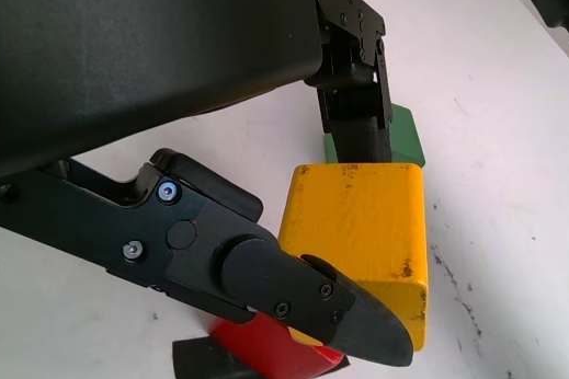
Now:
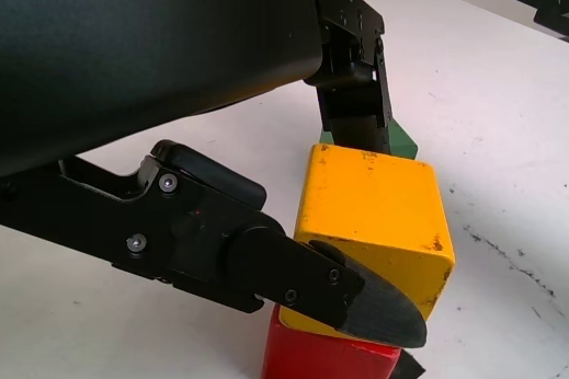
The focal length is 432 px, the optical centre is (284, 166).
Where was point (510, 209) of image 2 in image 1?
[478, 244]
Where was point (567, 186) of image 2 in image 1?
[535, 239]
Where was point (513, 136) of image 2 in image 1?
[510, 174]
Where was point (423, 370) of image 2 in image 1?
[348, 364]
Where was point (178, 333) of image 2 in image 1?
hidden
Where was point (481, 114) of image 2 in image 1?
[492, 140]
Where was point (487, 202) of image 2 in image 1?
[461, 229]
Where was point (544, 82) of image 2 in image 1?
[559, 129]
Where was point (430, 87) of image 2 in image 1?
[457, 93]
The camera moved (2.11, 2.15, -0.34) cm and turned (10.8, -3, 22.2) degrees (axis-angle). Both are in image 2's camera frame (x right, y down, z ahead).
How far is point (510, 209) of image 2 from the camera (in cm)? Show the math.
Same point in image 1: (478, 244)
Lens distortion: small
With the camera's turn undone = (478, 244) rotated by (-10.8, 3, -22.2) degrees = (546, 242)
Disparity in x = 546 - 510 = 36 px
Pixels from centre = 546 - 284 = 262 px
Depth = (focal length * move right - pixels from centre * move ahead) / disparity = (432 * 2.11 - 262 * (-0.34)) / 36 = (911.52 - (-89.08)) / 36 = 1000.6 / 36 = 27.8 cm
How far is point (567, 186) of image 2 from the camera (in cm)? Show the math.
Same point in image 1: (535, 239)
Lens distortion: small
With the camera's turn undone = (535, 239) rotated by (-10.8, 3, -22.2) degrees = (600, 214)
Disparity in x = 600 - 567 = 33 px
Pixels from centre = 600 - 284 = 316 px
Depth = (focal length * move right - pixels from centre * move ahead) / disparity = (432 * 2.11 - 316 * (-0.34)) / 33 = (911.52 - (-107.44)) / 33 = 1018.96 / 33 = 30.9 cm
